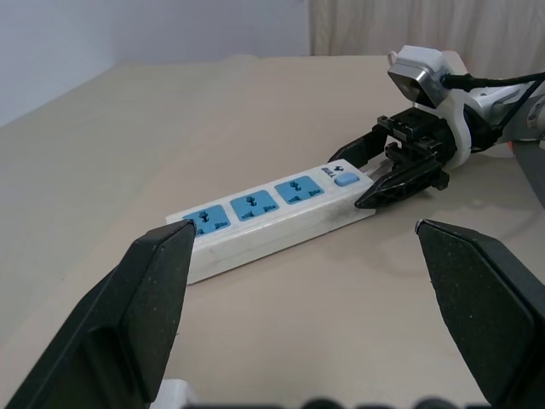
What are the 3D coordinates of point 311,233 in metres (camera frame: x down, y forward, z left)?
(0.024, 0.290, -0.034)

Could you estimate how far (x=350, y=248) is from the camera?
0.928 feet

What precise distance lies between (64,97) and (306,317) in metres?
0.76

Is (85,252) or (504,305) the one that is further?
(85,252)

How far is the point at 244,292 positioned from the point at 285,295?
32 mm

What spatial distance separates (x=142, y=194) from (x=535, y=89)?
0.41 m

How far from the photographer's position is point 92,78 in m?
0.81

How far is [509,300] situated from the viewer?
0.210 ft

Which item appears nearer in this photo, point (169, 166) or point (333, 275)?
point (333, 275)

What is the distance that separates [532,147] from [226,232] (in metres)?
0.34

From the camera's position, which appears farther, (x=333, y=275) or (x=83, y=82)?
(x=83, y=82)

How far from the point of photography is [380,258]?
270mm

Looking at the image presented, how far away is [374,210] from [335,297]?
10.1cm

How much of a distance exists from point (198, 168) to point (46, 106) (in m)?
0.50

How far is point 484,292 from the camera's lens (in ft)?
0.23

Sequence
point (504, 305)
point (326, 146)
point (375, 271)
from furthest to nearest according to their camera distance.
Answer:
point (326, 146)
point (375, 271)
point (504, 305)

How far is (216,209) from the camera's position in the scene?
0.29 meters

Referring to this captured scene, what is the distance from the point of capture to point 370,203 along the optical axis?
0.918ft

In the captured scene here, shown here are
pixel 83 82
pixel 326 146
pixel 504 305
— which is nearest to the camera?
pixel 504 305

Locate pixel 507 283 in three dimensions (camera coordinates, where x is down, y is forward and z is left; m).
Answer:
(0.016, 0.066, -0.047)

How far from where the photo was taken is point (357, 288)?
9.86 inches

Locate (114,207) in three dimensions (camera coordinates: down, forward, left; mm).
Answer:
(2, 375, 178)

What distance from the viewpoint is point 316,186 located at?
29.7 centimetres
